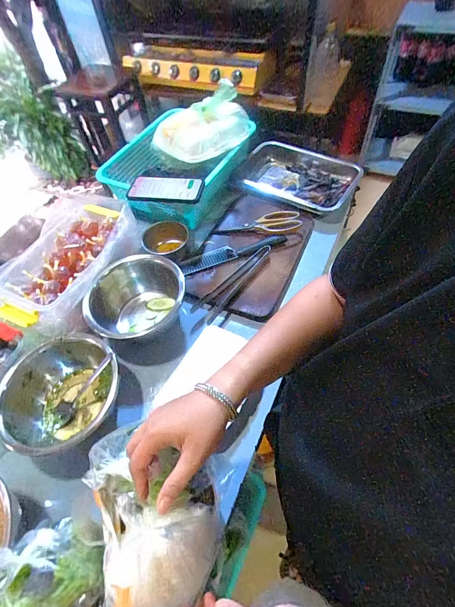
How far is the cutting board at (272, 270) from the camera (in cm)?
72.2
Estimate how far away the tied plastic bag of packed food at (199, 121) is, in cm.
77.8
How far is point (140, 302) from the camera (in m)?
0.565
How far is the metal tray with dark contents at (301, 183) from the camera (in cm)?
87.5
